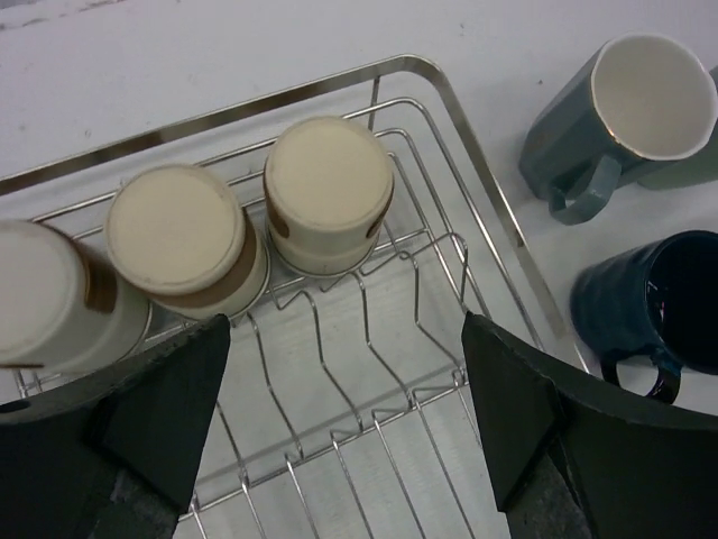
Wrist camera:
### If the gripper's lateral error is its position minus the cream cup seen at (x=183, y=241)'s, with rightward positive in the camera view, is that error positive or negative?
Positive.

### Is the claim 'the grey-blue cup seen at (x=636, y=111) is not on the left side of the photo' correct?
Yes.

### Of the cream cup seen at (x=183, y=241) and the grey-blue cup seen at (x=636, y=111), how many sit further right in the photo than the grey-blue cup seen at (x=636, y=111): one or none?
None.

